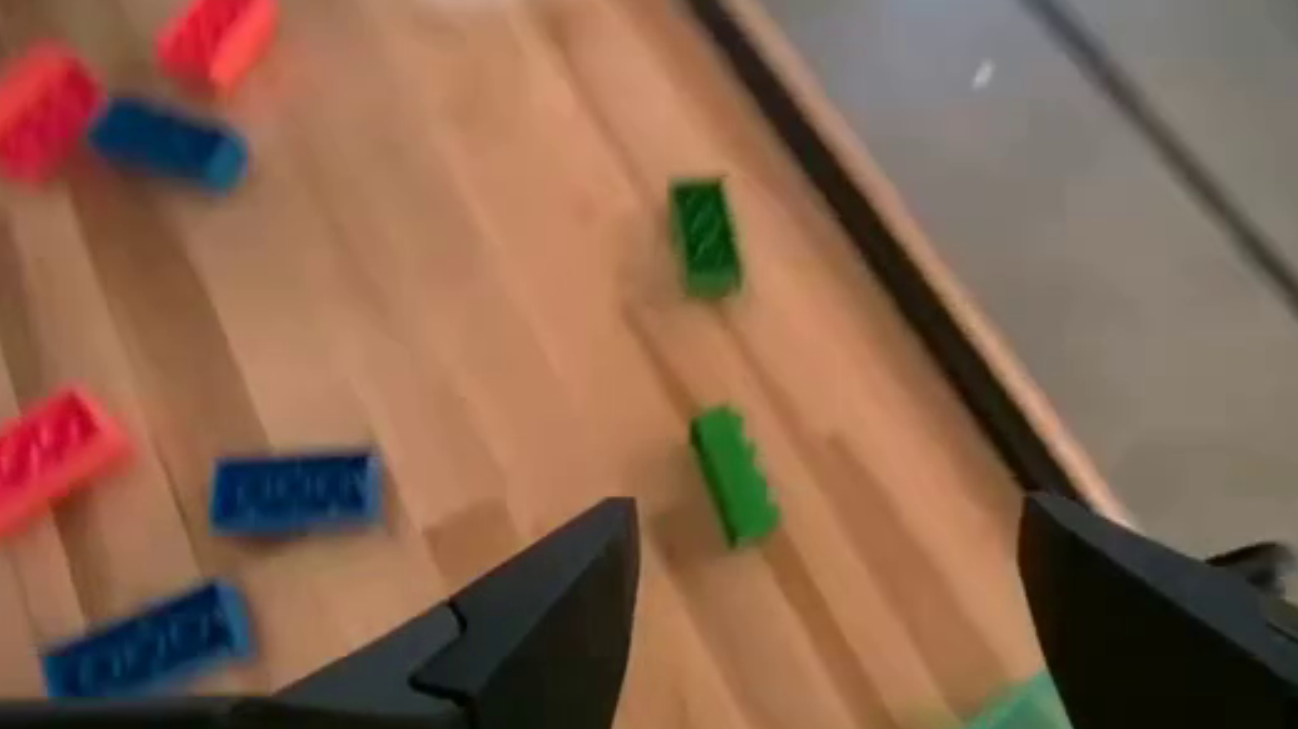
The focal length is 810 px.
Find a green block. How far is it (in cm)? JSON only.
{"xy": [727, 453], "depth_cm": 38.4}
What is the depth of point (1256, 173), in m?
1.83
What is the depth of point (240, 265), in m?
0.42
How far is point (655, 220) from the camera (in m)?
0.47
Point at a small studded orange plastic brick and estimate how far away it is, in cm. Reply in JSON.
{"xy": [215, 36], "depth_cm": 44.6}
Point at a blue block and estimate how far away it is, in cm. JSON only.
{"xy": [183, 635], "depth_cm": 32.5}
